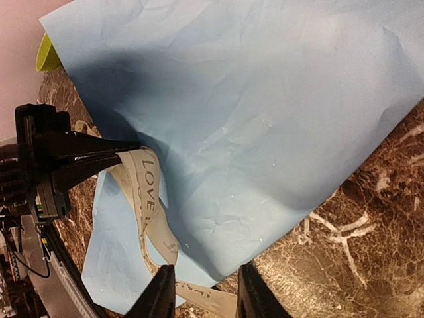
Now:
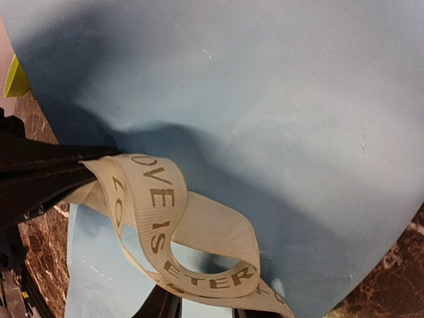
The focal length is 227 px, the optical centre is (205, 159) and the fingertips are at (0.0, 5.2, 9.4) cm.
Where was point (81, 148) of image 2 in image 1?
[118, 143]
